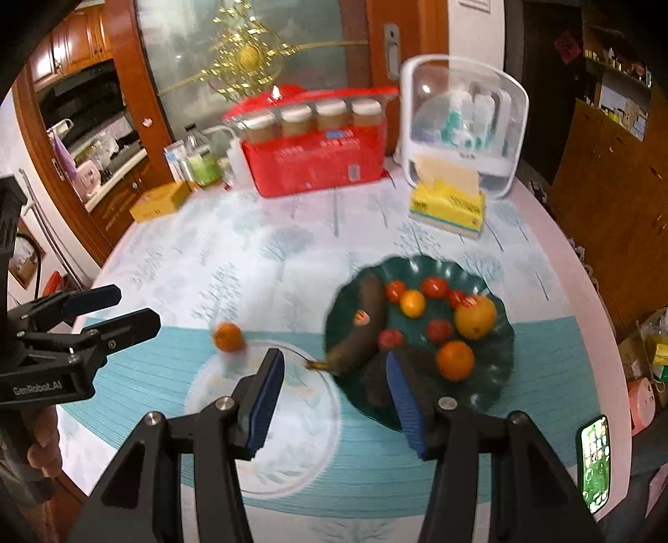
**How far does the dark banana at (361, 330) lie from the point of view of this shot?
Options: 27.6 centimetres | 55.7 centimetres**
27.6 centimetres

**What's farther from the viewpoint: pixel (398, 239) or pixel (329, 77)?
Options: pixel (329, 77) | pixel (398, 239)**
pixel (329, 77)

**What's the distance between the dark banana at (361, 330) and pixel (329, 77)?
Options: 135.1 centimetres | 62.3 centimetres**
62.3 centimetres

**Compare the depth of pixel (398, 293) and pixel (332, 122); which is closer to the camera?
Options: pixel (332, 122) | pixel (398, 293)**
pixel (398, 293)

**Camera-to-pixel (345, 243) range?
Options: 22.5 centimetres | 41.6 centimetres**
41.6 centimetres

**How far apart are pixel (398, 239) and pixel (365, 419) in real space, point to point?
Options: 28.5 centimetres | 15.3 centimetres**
28.5 centimetres

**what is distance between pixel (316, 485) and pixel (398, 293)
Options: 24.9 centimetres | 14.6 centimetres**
24.9 centimetres

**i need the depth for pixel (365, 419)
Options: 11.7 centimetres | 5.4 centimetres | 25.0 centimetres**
25.0 centimetres

